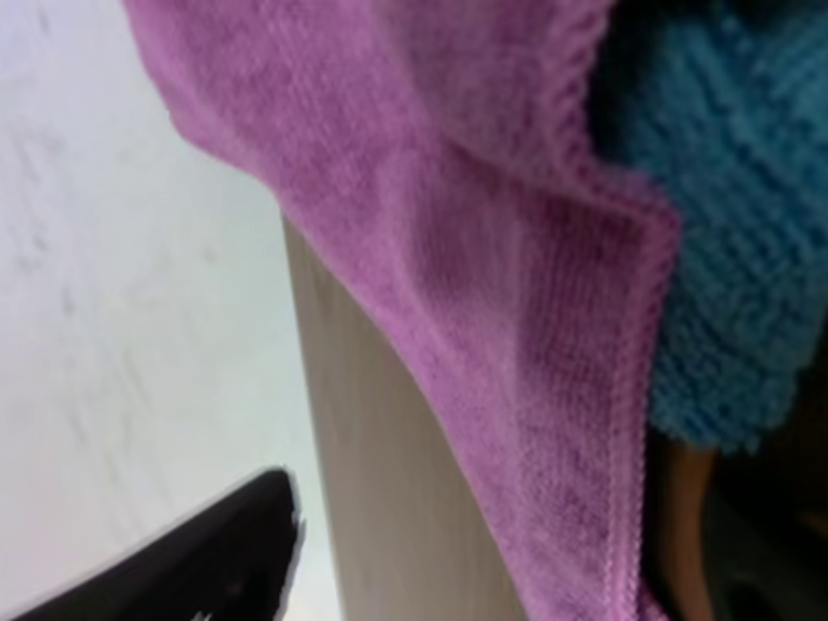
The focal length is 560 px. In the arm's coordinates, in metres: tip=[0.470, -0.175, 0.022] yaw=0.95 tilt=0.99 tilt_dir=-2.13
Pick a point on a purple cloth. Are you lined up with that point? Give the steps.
Purple cloth: at (394, 106)
Spot straight below the gripper: (542, 489)
Gap right in the picture ≈ -0.044 m
Gap up in the picture ≈ 0.060 m
Picture right, in the arm's axes = (cos(yaw), sin(yaw)) = (cos(0.95), sin(0.95)) = (0.582, 0.813)
Picture up, in the arm's axes = (-sin(yaw), cos(yaw)) = (-0.813, 0.582)
Move = gap right · picture right + gap up · picture up = -0.044 · (0.582, 0.813) + 0.060 · (-0.813, 0.582) = (-0.074, -0.001) m
Target = tip + move = (0.470, -0.175) + (-0.074, -0.001) = (0.396, -0.176) m
Length of the move = √((-0.074)² + (-0.001)²) = 0.074 m
Lined up (within 0.02 m)? 0.074 ≥ 0.02, so no
